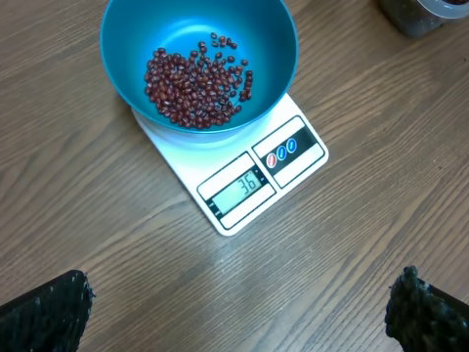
Q: gripper cam: up or down to line up with the blue bowl @ 145,25? Use a full sentence.
A: The gripper, to aim squarely at the blue bowl @ 145,25, must move in the image up.
Q: Looking at the gripper, is the display @ 232,196 off to its left or its right? Use a full sentence.
A: The display @ 232,196 lies to the gripper's left.
Q: Give the distance from the end effector fingertips to the white kitchen scale @ 238,167. [centimetres] Use a full sentence.
A: Right now, the white kitchen scale @ 238,167 is 24.0cm from the gripper tips.
